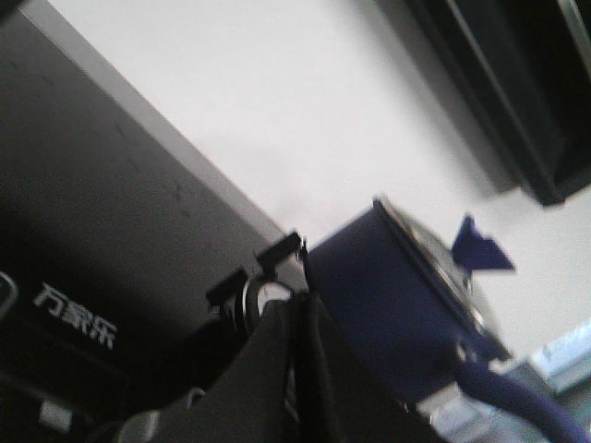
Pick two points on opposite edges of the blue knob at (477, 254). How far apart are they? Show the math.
True size ≈ 3.3 cm
Edges: (464, 268), (493, 240)
Size in pixels = √((493 - 464)² + (268 - 240)²) = 40 px
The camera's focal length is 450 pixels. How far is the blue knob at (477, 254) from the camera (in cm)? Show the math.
Depth = focal length × true size / size in pixels = 450 × 3.3 / 40 = 37.1 cm
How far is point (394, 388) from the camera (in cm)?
32.8
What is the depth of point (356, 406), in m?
0.061
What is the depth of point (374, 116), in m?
0.597
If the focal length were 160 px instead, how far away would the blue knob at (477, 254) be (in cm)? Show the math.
Depth = focal length × true size / size in pixels = 160 × 3.3 / 40 = 13.2 cm
